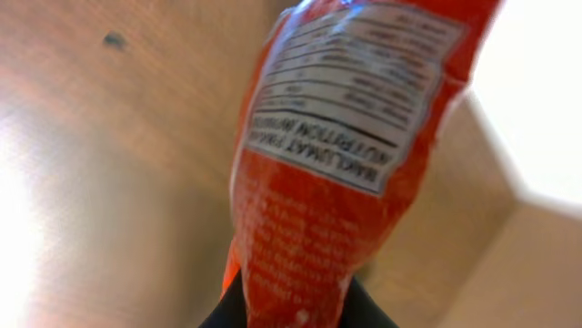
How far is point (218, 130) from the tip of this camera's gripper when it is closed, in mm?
229

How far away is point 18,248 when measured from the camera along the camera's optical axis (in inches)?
9.89

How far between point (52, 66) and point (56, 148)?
6.6 cm

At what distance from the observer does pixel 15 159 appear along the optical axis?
0.233 m

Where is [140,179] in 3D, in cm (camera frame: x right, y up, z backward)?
(-14.1, -1.5, -28.0)

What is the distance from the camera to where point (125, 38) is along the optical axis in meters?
0.243

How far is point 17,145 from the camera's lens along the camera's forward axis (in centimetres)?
23.1

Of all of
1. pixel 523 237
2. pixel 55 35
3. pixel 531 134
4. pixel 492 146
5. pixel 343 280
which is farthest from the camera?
pixel 523 237

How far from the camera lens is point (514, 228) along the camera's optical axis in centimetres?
65.1

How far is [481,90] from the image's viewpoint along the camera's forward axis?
1.545ft

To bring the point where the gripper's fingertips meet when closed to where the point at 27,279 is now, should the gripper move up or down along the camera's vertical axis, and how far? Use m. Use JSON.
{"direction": "down", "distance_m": 0.069}

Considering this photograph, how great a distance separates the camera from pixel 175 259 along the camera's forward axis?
12.62 inches

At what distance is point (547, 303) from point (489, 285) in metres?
0.094

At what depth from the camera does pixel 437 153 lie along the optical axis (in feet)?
1.575

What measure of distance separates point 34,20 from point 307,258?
0.271 m

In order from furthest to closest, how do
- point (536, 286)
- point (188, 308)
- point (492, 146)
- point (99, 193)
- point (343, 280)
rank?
point (536, 286) → point (492, 146) → point (188, 308) → point (99, 193) → point (343, 280)

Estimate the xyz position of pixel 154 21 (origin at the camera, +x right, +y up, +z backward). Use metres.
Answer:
(-0.114, 0.120, -0.248)

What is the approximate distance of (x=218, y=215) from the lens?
32.9 centimetres

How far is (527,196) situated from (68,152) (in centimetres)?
83.2

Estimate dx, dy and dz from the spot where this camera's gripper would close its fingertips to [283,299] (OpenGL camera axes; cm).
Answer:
(-0.1, 0.3, 2.5)

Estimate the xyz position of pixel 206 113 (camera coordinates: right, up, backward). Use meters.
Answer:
(-0.080, 0.049, -0.291)

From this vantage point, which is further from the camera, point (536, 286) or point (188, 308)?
point (536, 286)

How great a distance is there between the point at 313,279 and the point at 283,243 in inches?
0.42

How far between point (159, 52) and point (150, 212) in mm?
153

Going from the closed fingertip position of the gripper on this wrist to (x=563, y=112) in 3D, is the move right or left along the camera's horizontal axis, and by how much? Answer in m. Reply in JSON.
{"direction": "right", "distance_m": 0.377}

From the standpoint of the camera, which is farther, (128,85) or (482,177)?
(482,177)

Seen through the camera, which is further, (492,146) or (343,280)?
(492,146)
